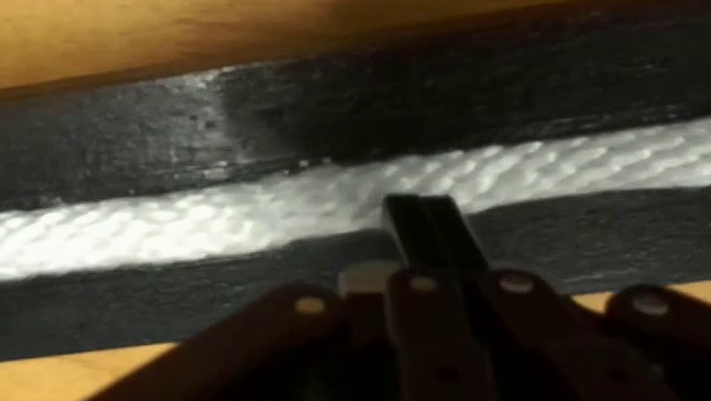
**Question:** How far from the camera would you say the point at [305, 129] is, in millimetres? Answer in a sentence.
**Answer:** The point at [305, 129] is at a depth of 177 mm.

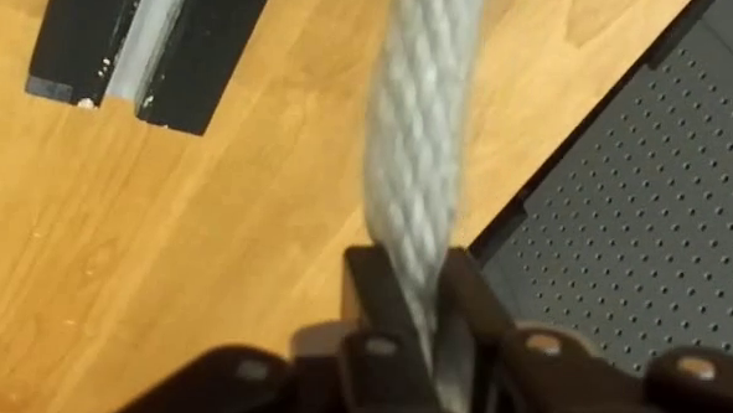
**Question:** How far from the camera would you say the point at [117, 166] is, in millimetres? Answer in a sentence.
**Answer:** The point at [117, 166] is at a depth of 410 mm.

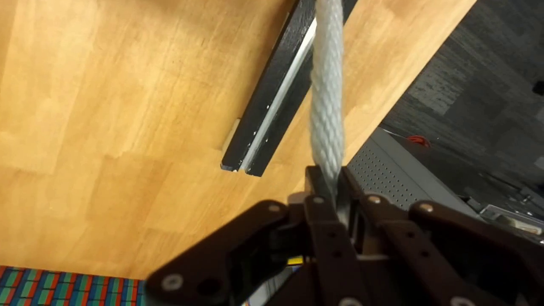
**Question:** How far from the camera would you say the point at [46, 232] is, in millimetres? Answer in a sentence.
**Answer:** The point at [46, 232] is at a depth of 515 mm.

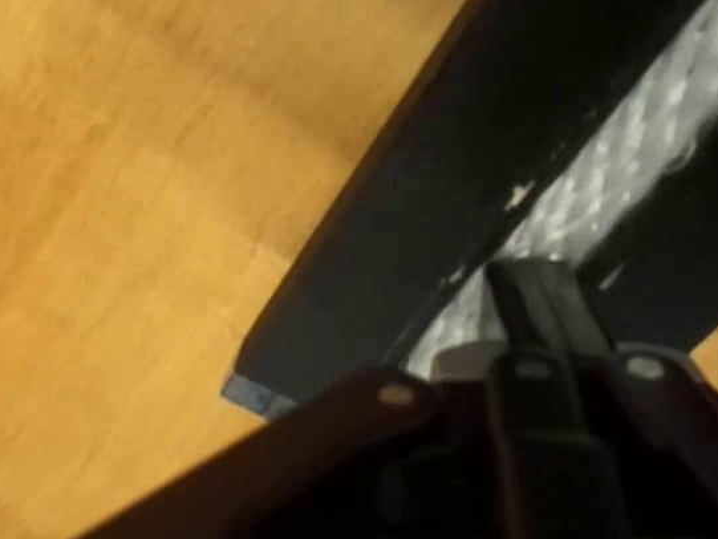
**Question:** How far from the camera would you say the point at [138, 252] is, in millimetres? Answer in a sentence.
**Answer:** The point at [138, 252] is at a depth of 252 mm.

